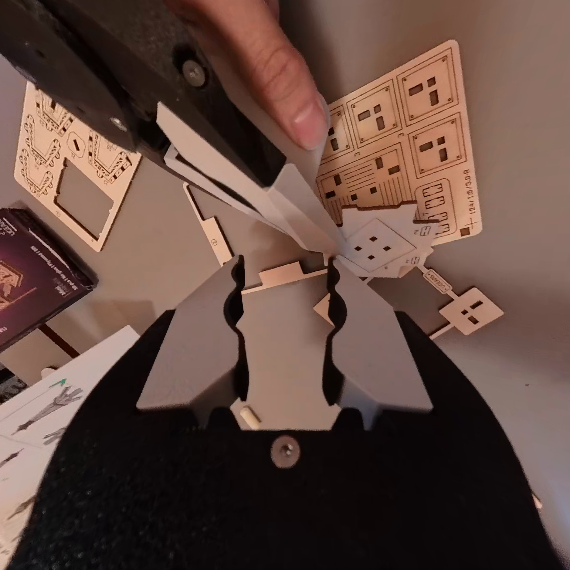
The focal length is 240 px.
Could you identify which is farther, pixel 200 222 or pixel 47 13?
pixel 200 222

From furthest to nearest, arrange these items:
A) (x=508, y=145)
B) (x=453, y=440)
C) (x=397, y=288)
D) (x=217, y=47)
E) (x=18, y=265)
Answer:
1. (x=18, y=265)
2. (x=397, y=288)
3. (x=508, y=145)
4. (x=217, y=47)
5. (x=453, y=440)

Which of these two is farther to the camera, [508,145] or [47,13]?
[508,145]

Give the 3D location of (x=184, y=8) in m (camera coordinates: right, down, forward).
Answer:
(-0.031, -0.087, 0.077)

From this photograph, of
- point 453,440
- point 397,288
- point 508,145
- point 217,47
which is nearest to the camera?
point 453,440

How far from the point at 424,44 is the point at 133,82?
127mm

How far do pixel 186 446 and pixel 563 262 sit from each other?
0.196 m

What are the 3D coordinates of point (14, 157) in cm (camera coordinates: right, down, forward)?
(-22.4, -10.5, 20.5)

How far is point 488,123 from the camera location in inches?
4.61

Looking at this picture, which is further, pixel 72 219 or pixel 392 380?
pixel 72 219

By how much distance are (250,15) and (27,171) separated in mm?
243

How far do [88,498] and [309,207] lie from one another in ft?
0.350

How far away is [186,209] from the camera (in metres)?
0.182

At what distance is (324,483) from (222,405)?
1.37 inches

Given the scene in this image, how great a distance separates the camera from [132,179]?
184 mm

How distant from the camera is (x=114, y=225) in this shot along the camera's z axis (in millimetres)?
206

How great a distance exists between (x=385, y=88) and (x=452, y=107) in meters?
0.034

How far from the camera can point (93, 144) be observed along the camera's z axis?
17.8 centimetres

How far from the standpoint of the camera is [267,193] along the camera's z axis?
3.64 inches

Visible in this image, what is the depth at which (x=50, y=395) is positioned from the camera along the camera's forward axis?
0.192 meters

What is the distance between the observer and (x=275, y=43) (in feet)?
0.259

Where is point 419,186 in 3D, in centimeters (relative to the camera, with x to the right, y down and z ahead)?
(7.4, -5.4, 13.3)

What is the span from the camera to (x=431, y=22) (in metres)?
0.108
